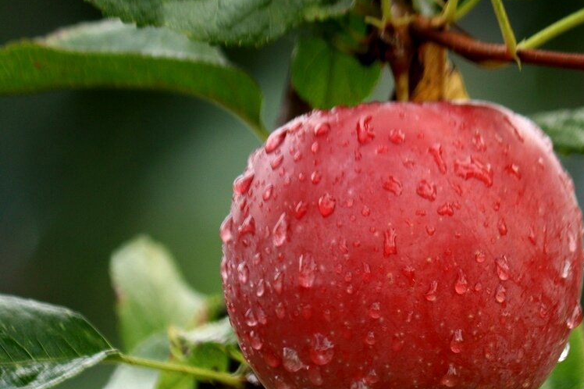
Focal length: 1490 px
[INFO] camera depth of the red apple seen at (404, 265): 28.2 cm
